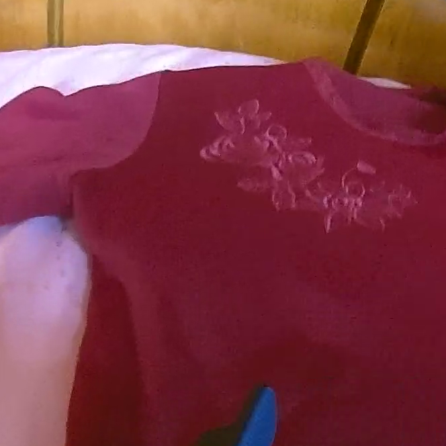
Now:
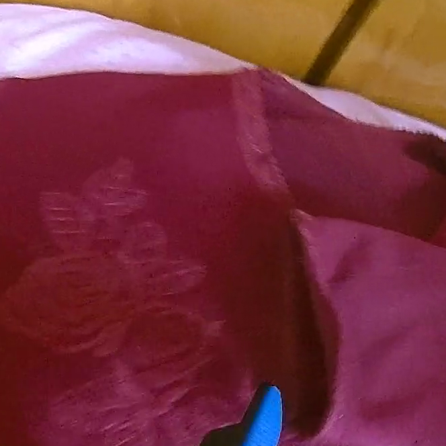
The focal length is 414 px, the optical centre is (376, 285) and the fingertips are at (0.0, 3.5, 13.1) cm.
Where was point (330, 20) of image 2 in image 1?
[350, 33]
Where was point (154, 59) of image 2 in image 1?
[249, 60]
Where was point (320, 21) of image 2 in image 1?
[343, 36]
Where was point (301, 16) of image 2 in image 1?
[329, 34]
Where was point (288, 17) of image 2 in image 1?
[321, 36]
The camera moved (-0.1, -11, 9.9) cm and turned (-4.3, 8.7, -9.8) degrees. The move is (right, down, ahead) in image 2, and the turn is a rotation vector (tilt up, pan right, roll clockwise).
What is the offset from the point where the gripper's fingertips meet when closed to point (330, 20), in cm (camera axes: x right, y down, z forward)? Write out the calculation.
In image 1: (350, 33)
Lens distortion: too large to triangulate
Estimated depth ≈ 26.2 cm
Right of the camera ≈ -3.4 cm
Down from the camera ≈ -19.8 cm
From the fingertips = (right, down, depth) - fingertips = (-3.4, -19.8, 26.2) - (0.0, 3.5, 13.1) = (-3.4, -23.3, 13.1) cm
Would closing now pinch that exact spot? no
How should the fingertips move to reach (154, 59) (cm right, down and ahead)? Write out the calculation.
In image 1: (249, 60)
Lens distortion: too large to triangulate
Estimated depth ≈ 18.6 cm
Right of the camera ≈ -12.7 cm
Down from the camera ≈ -13.0 cm
From the fingertips = (right, down, depth) - fingertips = (-12.7, -13.0, 18.6) - (0.0, 3.5, 13.1) = (-12.7, -16.5, 5.5) cm
Would closing now pinch that exact spot? no
